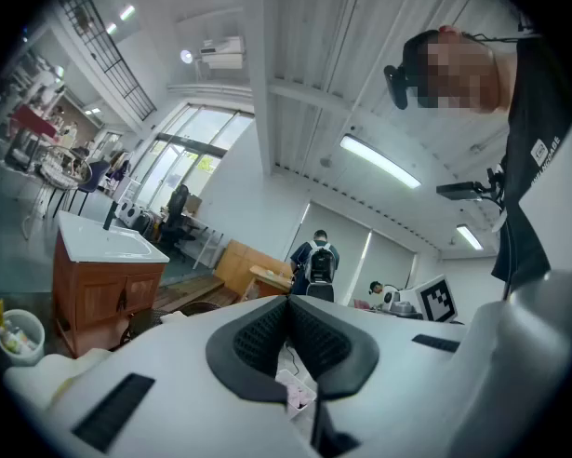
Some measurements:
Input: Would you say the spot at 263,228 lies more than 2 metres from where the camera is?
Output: yes
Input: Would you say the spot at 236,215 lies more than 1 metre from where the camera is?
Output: yes
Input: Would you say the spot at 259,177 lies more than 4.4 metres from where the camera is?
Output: no
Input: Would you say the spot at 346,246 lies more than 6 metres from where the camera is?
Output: no
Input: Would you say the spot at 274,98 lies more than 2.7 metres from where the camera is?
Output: no
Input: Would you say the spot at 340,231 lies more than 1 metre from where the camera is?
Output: yes
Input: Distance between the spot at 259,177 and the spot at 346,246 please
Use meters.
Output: 2.73 metres
